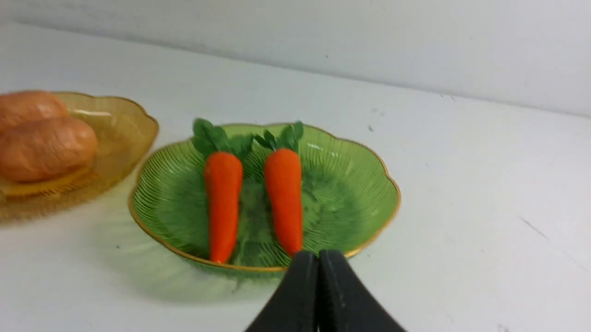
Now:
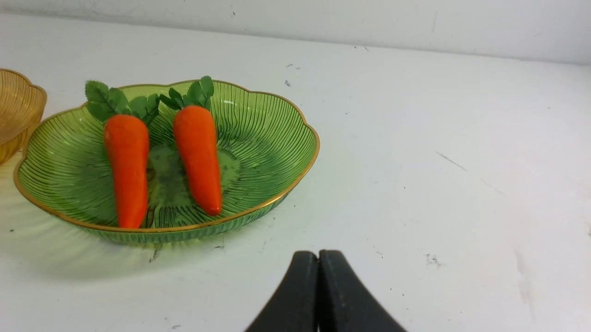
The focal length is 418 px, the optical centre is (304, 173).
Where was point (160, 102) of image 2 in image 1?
[254, 140]
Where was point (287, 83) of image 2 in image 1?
[370, 128]
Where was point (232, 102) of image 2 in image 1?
[318, 146]
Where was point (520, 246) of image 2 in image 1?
out of view
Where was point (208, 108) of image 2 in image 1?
[296, 150]
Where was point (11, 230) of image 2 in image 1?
[117, 247]
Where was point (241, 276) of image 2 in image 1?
hidden
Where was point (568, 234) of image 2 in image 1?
out of view
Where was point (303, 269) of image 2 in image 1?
on the gripper
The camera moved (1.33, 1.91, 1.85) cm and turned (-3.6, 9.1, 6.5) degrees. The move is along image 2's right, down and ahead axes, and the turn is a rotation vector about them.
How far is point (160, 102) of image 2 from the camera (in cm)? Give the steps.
In image 1: (254, 140)
Lens distortion: small
Corrected for the turn = (254, 140) rotated by (3.6, -9.1, -6.5) degrees = (179, 122)
Disparity in y = 122 - 102 = 20 px
Pixels from centre = 122 - 173 = -51 px
Depth = (focal length * move down - pixels from centre * move ahead) / disparity = (418 * 1.91 - (-51) * 1.85) / 20 = (798.38 - (-94.35)) / 20 = 892.73 / 20 = 44.6 cm
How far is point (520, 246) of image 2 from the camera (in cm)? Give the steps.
In image 1: out of view, so can't triangulate
Depth ≈ 33.9 cm
